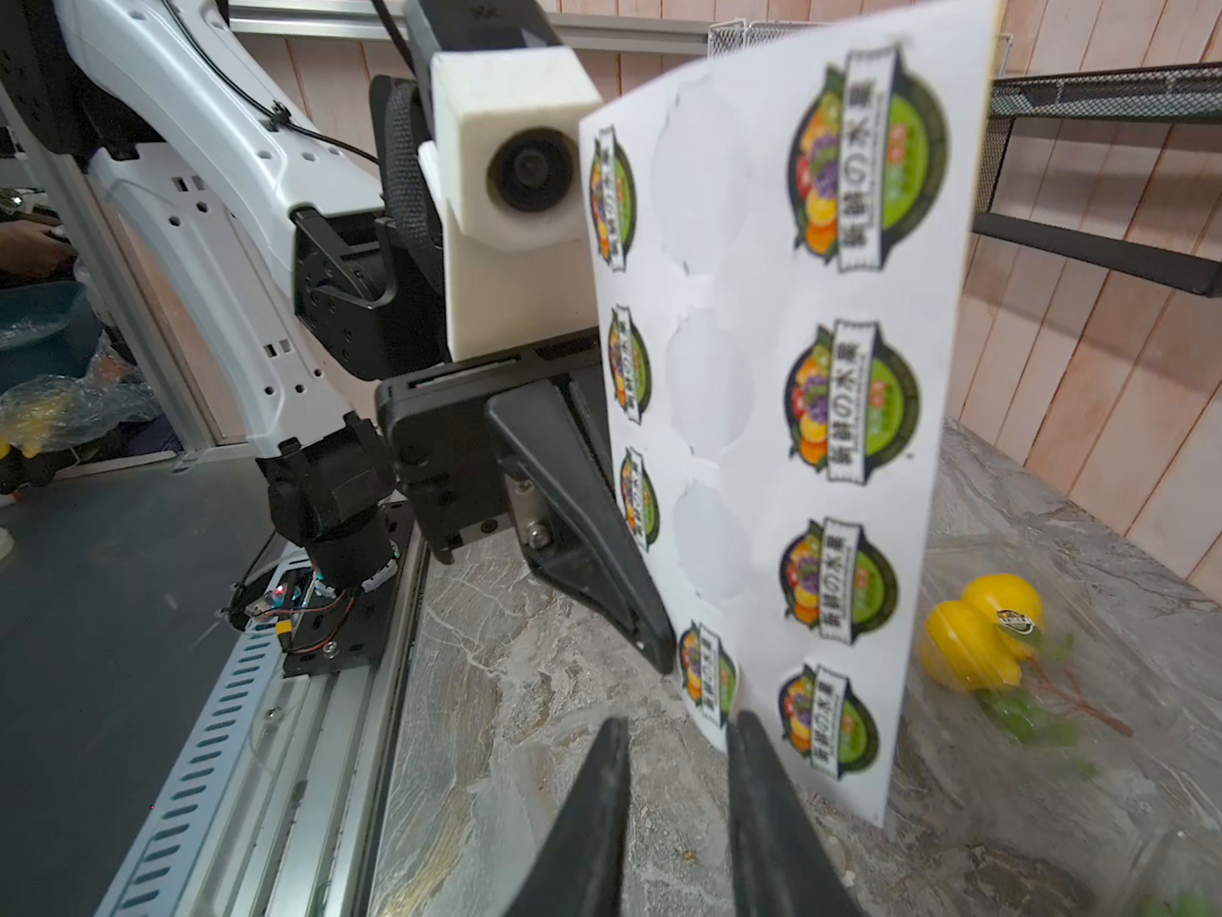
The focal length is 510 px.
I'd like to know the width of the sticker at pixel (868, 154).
1.9 cm
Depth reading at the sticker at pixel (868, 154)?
6.0 cm
